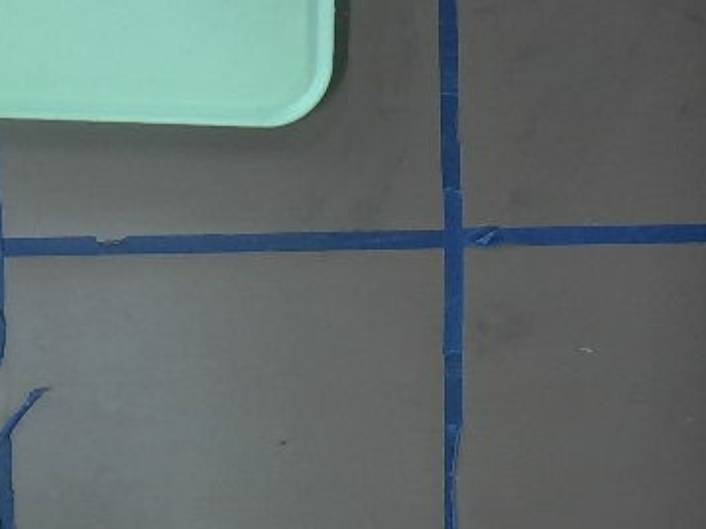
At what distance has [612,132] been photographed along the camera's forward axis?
48.0 cm

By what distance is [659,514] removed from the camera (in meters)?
0.502

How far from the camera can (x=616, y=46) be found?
475 mm

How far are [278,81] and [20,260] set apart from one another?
6.59 inches

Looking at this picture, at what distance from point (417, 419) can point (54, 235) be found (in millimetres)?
219

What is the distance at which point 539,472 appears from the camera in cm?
50.1

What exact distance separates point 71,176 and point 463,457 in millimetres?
259

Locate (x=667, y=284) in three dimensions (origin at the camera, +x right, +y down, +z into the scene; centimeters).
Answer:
(17.0, 1.1, 48.8)

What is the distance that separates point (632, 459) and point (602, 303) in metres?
0.089

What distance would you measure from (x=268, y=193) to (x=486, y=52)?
13.8 centimetres

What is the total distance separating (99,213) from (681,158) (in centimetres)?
31.2

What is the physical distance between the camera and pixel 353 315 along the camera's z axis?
494 millimetres

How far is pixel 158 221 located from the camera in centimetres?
49.1

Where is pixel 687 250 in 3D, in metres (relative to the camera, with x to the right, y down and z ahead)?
(0.181, -0.007, 0.485)

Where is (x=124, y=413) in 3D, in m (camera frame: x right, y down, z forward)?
(-0.123, 0.081, 0.503)

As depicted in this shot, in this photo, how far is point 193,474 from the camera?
0.506 metres

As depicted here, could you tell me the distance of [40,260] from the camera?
0.495 m

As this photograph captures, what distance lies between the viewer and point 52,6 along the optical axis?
47.8 cm
